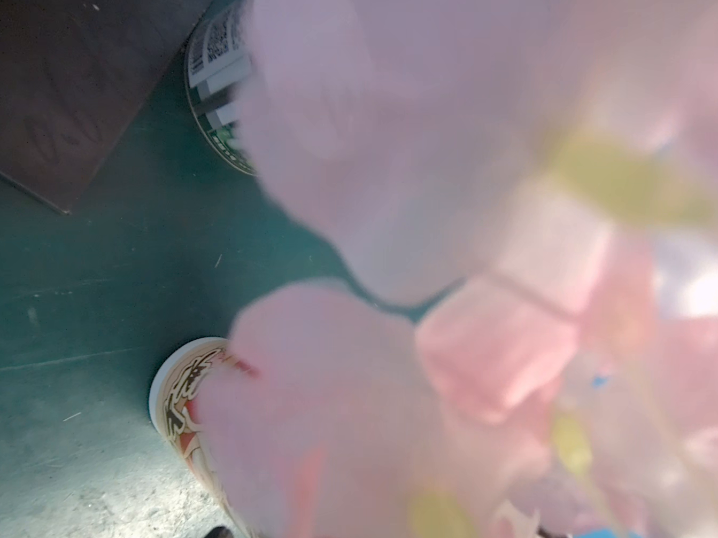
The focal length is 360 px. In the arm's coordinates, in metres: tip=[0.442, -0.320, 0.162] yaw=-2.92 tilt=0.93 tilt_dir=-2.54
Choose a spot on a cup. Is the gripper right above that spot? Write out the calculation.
Cup: at (183, 400)
Spot straight below the gripper: (187, 410)
Offset right in the picture ≈ 0.000 m
Offset up in the picture ≈ 0.004 m
Picture right, in the arm's axes = (cos(yaw), sin(yaw)) = (cos(-2.92), sin(-2.92)) = (-0.976, -0.220)
Picture up, in the arm's axes = (-sin(yaw), cos(yaw)) = (0.220, -0.976)
Move = offset right * picture right + offset up * picture up = 0.000 * (-0.976, -0.220) + 0.004 * (0.220, -0.976) = (0.001, -0.004) m
Goal = tip + move = (0.442, -0.320) + (0.001, -0.004) = (0.443, -0.324) m
Length of the move = sqrt(0.001^2 + (-0.004)^2) = 0.004 m
Lined up (within 0.02 m)? 0.004 < 0.02, so yes
